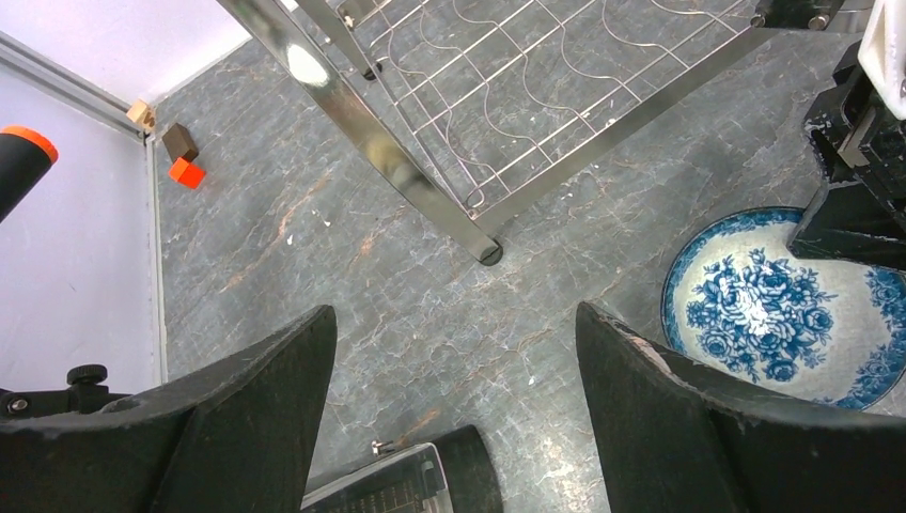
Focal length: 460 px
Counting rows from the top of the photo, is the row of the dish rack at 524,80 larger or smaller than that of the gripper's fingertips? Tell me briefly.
The row number is smaller for the dish rack at 524,80.

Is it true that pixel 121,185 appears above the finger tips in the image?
Yes.

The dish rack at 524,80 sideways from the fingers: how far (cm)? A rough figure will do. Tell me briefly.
Approximately 6 centimetres to the right.

